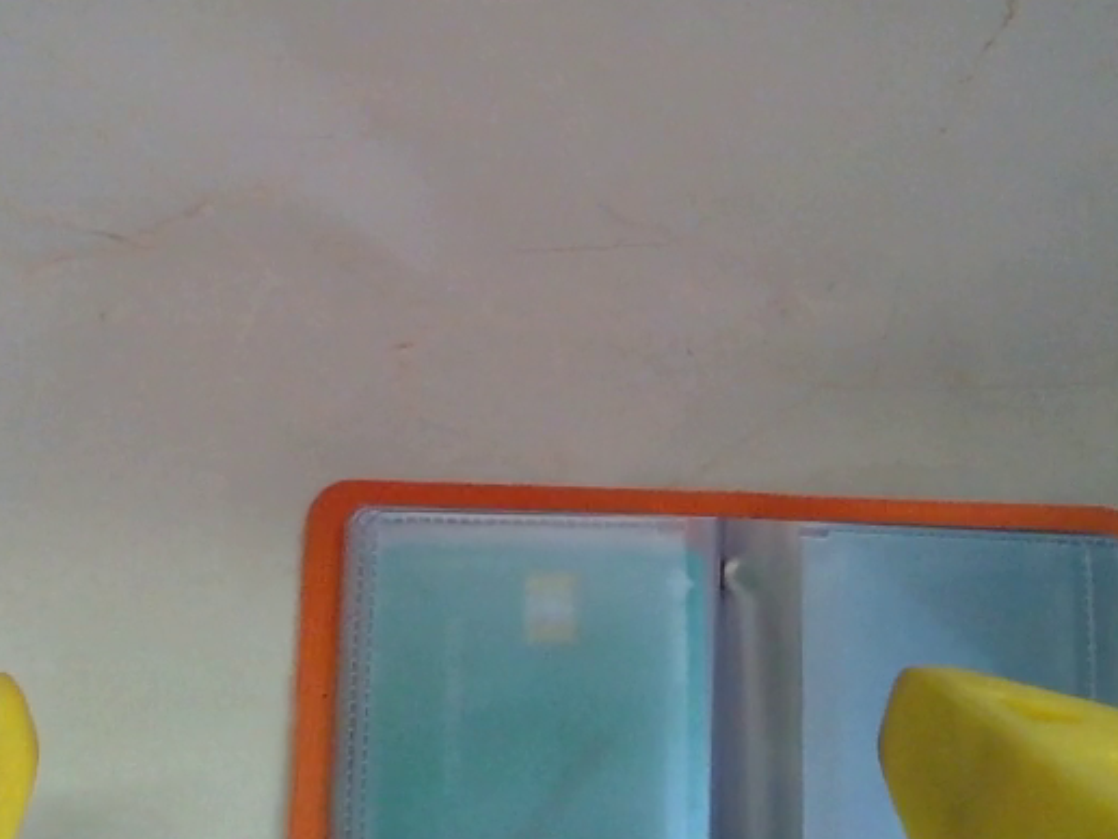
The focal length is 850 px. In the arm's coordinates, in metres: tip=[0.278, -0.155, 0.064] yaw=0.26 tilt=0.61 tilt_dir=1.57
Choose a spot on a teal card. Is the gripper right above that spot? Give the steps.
Teal card: at (537, 725)
Going straight down, the gripper lands at: (404, 653)
Error right in the picture: about 0.021 m
Error up in the picture: about -0.013 m
Picture right, in the arm's axes = (cos(yaw), sin(yaw)) = (cos(0.26), sin(0.26)) = (0.966, 0.257)
Picture up, in the arm's axes = (-sin(yaw), cos(yaw)) = (-0.257, 0.966)
Move = error right * picture right + error up * picture up = 0.021 * (0.966, 0.257) + (-0.013) * (-0.257, 0.966) = (0.024, -0.007) m
Target = tip + move = (0.278, -0.155) + (0.024, -0.007) = (0.302, -0.162) m
Distance to move = sqrt(0.024^2 + (-0.007)^2) = 0.025 m
Lined up (within 0.02 m)? 0.025 >= 0.02, so no
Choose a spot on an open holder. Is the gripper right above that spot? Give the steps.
Open holder: at (613, 725)
Going straight down, the gripper lands at: (404, 653)
Error right in the picture: about 0.035 m
Error up in the picture: about -0.013 m
Picture right, in the arm's axes = (cos(yaw), sin(yaw)) = (cos(0.26), sin(0.26)) = (0.966, 0.257)
Picture up, in the arm's axes = (-sin(yaw), cos(yaw)) = (-0.257, 0.966)
Move = error right * picture right + error up * picture up = 0.035 * (0.966, 0.257) + (-0.013) * (-0.257, 0.966) = (0.037, -0.004) m
Target = tip + move = (0.278, -0.155) + (0.037, -0.004) = (0.315, -0.159) m
Distance to move = sqrt(0.037^2 + (-0.004)^2) = 0.037 m
Lined up (within 0.02 m)? 0.037 >= 0.02, so no
